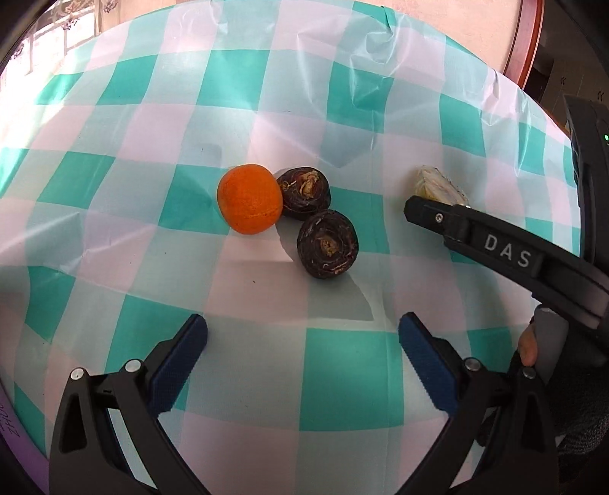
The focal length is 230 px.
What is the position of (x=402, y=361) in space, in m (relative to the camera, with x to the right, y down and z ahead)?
(0.057, 0.064, 0.115)

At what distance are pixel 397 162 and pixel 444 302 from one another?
12.1cm

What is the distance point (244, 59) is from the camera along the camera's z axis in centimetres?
14.0

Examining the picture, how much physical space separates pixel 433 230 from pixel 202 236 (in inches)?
5.78

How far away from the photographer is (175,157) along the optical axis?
0.155 m

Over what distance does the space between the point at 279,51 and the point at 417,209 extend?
0.526 feet

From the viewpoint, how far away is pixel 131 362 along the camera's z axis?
0.060m

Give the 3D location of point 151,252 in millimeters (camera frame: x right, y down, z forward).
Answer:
(-103, 2, 135)

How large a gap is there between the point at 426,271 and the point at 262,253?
117 millimetres

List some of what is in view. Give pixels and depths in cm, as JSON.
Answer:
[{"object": "orange", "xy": [250, 199], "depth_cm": 13.0}, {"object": "checked tablecloth", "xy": [343, 377], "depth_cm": 10.8}]

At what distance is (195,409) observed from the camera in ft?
0.287

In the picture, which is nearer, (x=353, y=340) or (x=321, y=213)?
(x=353, y=340)

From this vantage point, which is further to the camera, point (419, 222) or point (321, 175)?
point (321, 175)

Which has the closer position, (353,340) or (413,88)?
(353,340)

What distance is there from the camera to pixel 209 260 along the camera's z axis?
0.458ft

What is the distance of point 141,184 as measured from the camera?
5.53 inches

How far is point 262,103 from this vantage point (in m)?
0.161

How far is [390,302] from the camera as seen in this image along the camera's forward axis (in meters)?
0.138
